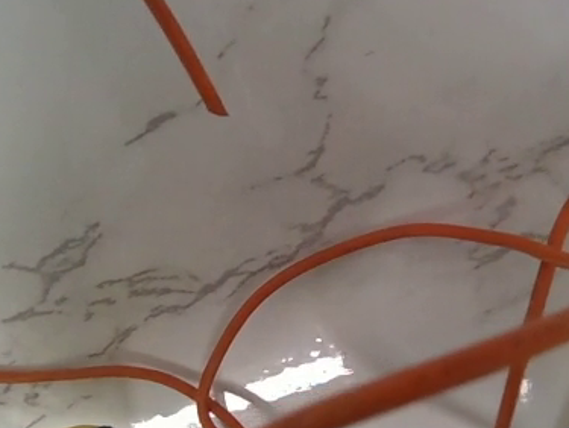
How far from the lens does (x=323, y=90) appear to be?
0.08 metres

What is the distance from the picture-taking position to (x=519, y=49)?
0.07 m

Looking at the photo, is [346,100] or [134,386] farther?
[134,386]

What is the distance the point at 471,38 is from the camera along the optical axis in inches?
2.97

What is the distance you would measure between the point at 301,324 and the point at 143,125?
0.123 feet

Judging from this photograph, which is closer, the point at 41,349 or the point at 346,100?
the point at 346,100

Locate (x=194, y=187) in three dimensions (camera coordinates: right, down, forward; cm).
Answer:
(-1.3, -0.4, 8.8)

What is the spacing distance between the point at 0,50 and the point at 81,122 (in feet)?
0.05

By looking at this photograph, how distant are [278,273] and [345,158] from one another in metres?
0.02

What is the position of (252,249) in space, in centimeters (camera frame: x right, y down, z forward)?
(-0.5, 0.5, 9.0)

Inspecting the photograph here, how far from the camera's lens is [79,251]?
0.310 ft

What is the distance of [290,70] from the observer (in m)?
0.08

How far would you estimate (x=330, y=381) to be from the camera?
3.74 inches

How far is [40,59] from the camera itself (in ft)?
0.28

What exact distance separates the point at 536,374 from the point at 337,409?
0.03 m

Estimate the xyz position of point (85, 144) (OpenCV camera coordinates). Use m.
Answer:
(-0.028, -0.010, 0.089)

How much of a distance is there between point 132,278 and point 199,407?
25mm

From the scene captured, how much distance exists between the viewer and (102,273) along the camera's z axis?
95 mm

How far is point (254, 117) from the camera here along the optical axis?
8.3 cm

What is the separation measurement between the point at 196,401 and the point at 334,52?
0.06m
